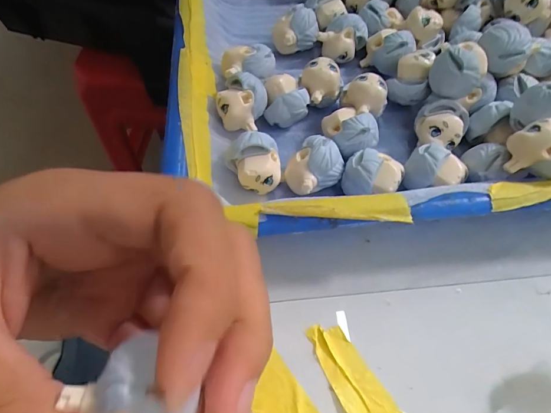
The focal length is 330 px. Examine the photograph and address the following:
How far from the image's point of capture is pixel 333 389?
4.98 inches

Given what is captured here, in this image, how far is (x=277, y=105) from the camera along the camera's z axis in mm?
162

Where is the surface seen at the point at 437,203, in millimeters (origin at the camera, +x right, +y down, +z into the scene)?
(63, -1, 130)

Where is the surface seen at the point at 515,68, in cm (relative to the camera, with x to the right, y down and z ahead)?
(12.2, -7.0, 16.8)

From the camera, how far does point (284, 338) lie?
0.136 meters

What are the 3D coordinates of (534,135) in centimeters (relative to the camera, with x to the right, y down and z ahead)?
(10.3, -2.8, 13.2)

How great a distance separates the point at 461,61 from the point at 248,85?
0.318 feet

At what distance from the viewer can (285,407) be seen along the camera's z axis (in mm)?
122

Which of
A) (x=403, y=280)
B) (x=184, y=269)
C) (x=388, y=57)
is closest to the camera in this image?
(x=184, y=269)

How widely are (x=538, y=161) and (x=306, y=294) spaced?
109mm

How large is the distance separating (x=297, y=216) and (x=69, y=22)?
62.6 centimetres

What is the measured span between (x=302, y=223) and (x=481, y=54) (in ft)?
0.392

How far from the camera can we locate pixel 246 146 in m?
0.144

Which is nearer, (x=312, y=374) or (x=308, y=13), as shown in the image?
(x=312, y=374)

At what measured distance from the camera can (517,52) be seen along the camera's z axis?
0.159m

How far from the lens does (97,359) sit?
0.810 ft

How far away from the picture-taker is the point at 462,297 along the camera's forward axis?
0.480 feet

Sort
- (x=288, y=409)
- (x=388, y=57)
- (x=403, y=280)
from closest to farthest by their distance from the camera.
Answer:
(x=288, y=409) → (x=403, y=280) → (x=388, y=57)

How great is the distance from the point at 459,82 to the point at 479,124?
0.086 ft

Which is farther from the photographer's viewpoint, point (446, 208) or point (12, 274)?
point (446, 208)

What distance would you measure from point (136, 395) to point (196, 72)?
5.58 inches

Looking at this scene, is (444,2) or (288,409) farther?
(444,2)

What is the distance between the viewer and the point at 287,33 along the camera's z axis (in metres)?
0.182
